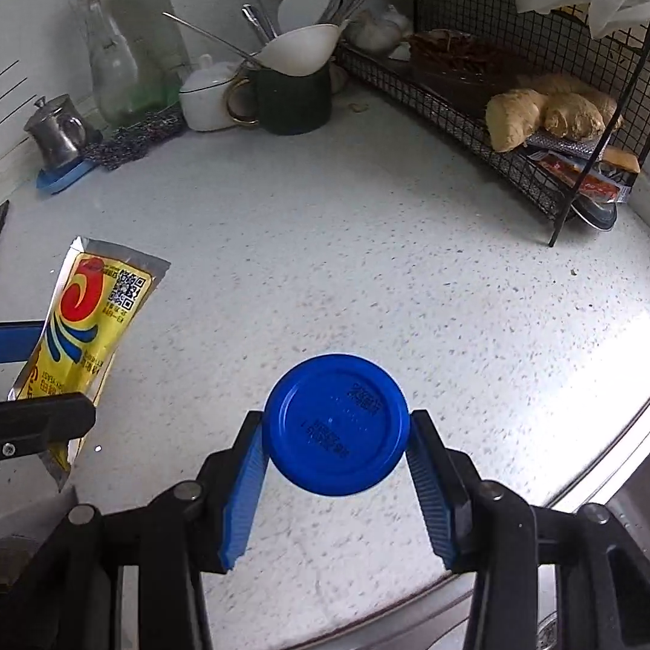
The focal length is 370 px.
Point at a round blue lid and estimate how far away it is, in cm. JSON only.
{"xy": [337, 416], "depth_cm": 10.7}
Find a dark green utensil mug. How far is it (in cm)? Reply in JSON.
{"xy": [293, 105], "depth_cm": 32.9}
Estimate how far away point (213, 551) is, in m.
0.062
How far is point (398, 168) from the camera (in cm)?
31.7
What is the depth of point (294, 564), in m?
0.176
